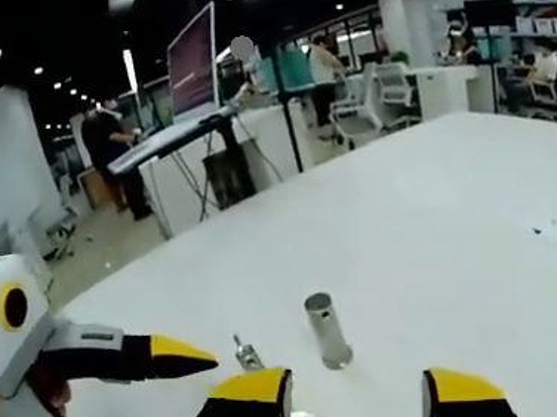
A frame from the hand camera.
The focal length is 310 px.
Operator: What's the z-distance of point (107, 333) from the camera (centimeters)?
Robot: 18.9
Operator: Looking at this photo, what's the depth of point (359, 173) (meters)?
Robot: 0.577
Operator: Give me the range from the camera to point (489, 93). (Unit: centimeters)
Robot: 300.3
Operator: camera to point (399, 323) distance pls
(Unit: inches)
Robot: 9.4
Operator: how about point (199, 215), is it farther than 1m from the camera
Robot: yep
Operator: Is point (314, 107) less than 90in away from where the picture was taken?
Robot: nope
